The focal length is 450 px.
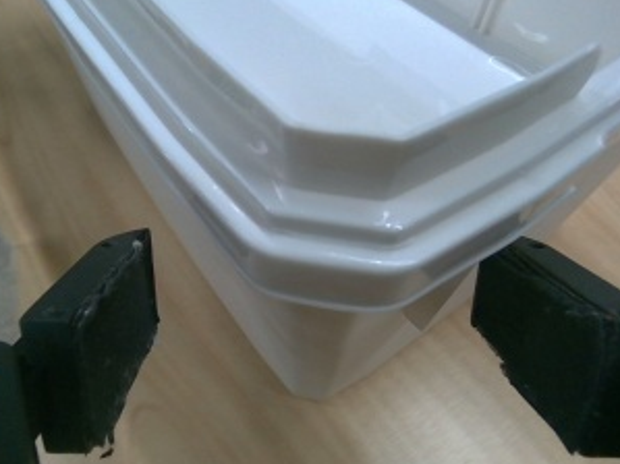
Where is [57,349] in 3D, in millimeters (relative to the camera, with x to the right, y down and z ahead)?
(-37, 17, 63)

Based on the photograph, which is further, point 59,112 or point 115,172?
point 59,112

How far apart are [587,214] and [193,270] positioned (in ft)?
0.62

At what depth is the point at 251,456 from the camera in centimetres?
16.0

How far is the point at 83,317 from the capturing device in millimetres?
64

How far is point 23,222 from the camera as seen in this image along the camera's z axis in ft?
0.69

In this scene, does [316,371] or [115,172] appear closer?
[316,371]

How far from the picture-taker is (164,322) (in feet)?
0.61

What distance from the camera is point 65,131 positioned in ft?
0.81

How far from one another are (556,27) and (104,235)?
22.8 cm

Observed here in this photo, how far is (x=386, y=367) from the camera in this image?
0.18m

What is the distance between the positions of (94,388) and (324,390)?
105mm

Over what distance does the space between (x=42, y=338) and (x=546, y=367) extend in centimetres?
8.0

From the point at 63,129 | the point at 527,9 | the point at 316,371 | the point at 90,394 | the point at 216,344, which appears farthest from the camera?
the point at 63,129

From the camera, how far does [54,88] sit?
0.27m

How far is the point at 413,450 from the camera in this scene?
6.46 inches

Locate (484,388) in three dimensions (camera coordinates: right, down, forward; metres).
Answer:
(0.066, 0.060, 0.177)

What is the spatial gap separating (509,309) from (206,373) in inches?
4.93

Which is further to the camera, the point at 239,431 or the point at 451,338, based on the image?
the point at 451,338

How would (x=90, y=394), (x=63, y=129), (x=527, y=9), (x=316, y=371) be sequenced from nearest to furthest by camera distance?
(x=90, y=394)
(x=316, y=371)
(x=527, y=9)
(x=63, y=129)

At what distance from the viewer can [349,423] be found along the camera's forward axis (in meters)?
0.17

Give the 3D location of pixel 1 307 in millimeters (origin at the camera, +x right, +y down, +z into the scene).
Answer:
(-124, 31, 171)

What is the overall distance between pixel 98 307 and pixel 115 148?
0.20m
